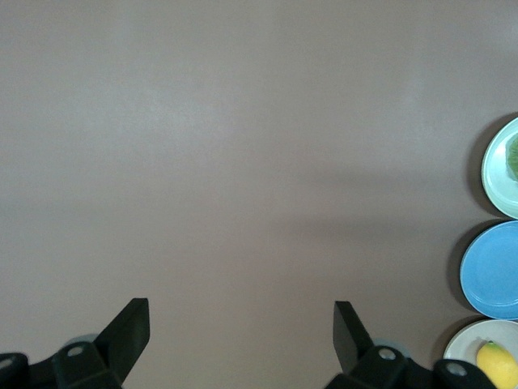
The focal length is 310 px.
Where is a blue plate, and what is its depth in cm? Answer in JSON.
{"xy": [490, 262], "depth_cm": 59.7}
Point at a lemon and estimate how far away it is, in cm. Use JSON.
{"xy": [495, 361], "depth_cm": 59.2}
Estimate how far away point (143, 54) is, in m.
0.547
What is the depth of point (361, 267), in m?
0.610
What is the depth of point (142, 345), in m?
0.144
